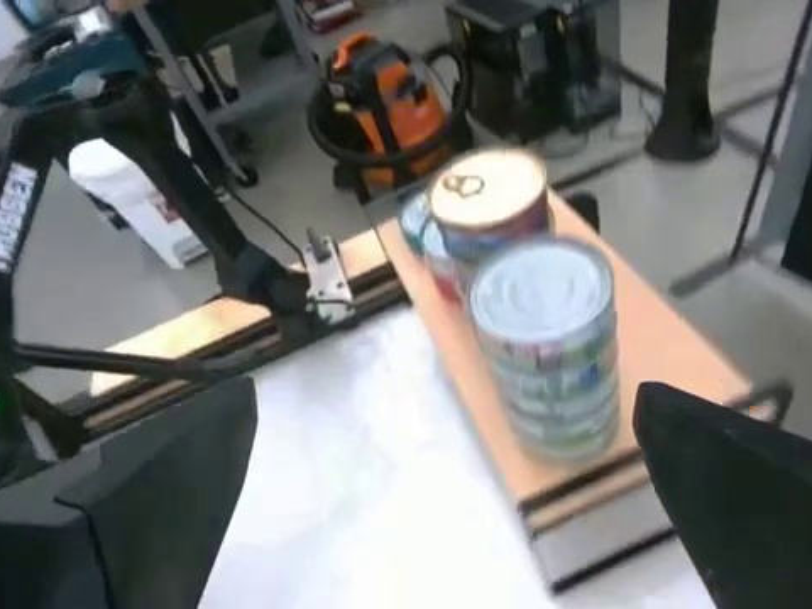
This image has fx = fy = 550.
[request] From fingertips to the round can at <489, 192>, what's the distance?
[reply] ~0.306 meters.
